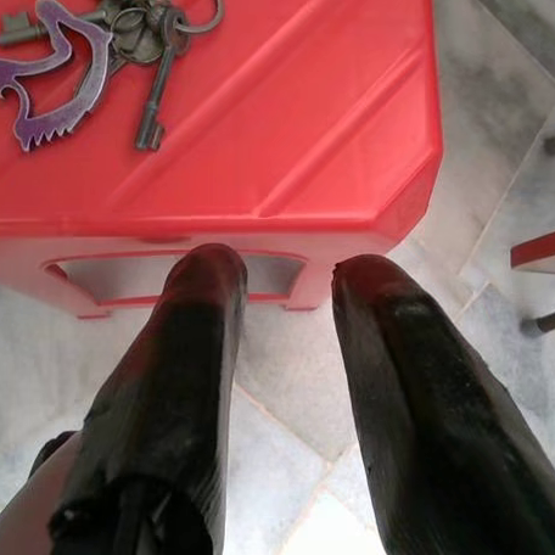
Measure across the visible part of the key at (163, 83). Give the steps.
Physical span: about 6.4 cm
Endpoints: (150, 148), (179, 10)
Span in pixels = sqrt((179 - 150)^2 + (148 - 10)^2) = 141 px
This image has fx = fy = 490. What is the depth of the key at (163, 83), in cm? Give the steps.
Distance from the camera = focal length * physical span / span in pixels = 490 * 6.4 / 141 = 22.2 cm
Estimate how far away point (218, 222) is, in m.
0.21
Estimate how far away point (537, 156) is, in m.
0.71
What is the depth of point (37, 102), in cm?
21.0
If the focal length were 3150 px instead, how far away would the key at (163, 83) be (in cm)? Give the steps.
Distance from the camera = focal length * physical span / span in pixels = 3150 * 6.4 / 141 = 143.0 cm
